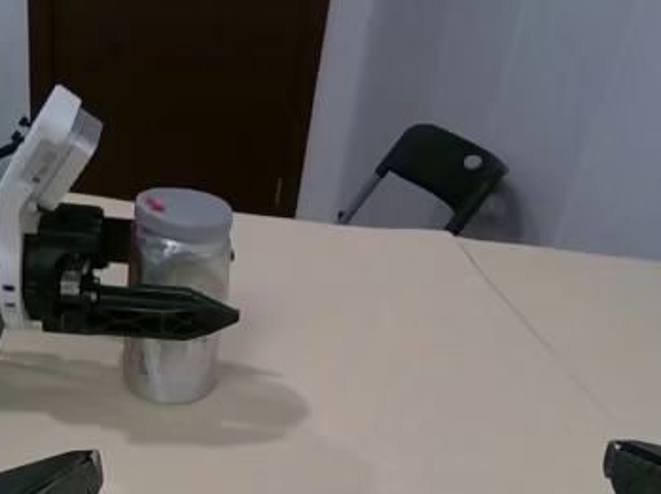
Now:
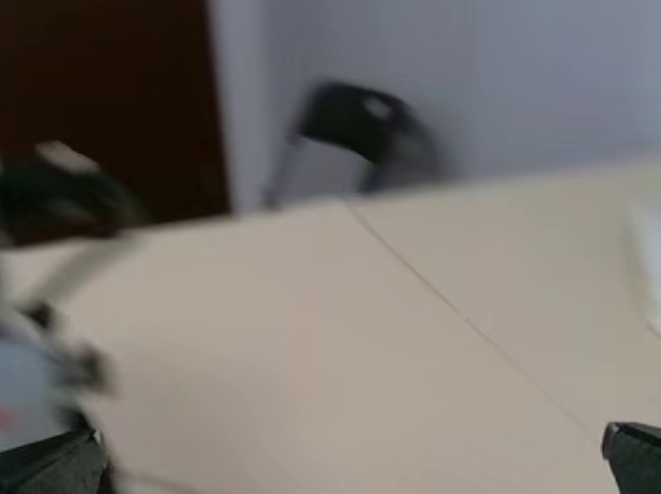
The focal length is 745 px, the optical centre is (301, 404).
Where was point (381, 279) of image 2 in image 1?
[491, 314]
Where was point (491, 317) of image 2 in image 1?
[596, 374]
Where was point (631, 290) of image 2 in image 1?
out of view
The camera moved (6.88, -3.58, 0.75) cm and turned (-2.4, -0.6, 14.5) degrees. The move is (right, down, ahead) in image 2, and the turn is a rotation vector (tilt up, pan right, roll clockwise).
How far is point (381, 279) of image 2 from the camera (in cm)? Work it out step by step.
In image 1: (491, 314)
Lens distortion: small
With the camera's turn undone = (491, 314) rotated by (2.4, 0.6, -14.5) degrees = (468, 236)
Disparity in x = 468 - 381 = 87 px
Pixels from centre = 468 - 301 = 167 px
Depth = (focal length * move right - pixels from centre * move ahead) / disparity = (745 * 6.88 - 167 * 0.75) / 87 = (5125.6 - 125.25) / 87 = 5000.35 / 87 = 57.5 cm
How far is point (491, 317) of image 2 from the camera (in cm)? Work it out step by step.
In image 1: (596, 374)
Lens distortion: small
With the camera's turn undone = (596, 374) rotated by (2.4, 0.6, -14.5) degrees = (585, 268)
Disparity in x = 585 - 491 = 94 px
Pixels from centre = 585 - 301 = 284 px
Depth = (focal length * move right - pixels from centre * move ahead) / disparity = (745 * 6.88 - 284 * 0.75) / 94 = (5125.6 - 213) / 94 = 4912.6 / 94 = 52.3 cm
